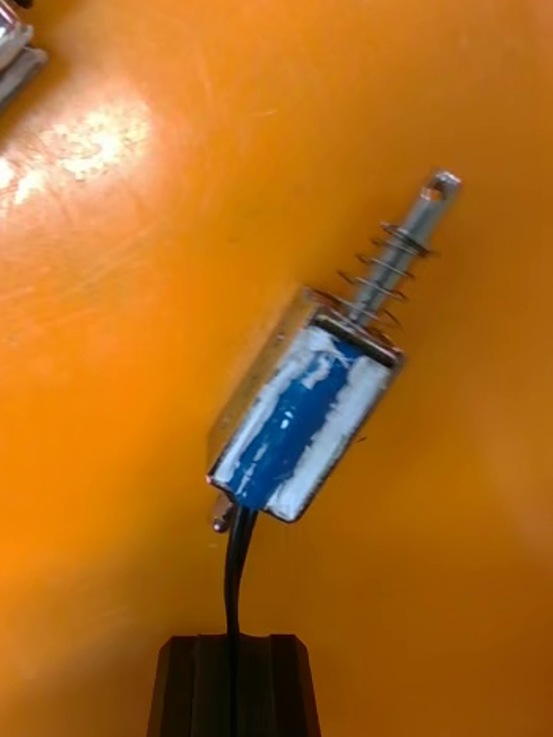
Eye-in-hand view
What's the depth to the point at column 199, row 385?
~3.8 inches.
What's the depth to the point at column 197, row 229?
~3.6 inches.
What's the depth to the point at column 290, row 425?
~3.4 inches.
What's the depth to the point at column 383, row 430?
~4.1 inches.
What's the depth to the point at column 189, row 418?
~3.8 inches.
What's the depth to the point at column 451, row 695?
~4.6 inches.
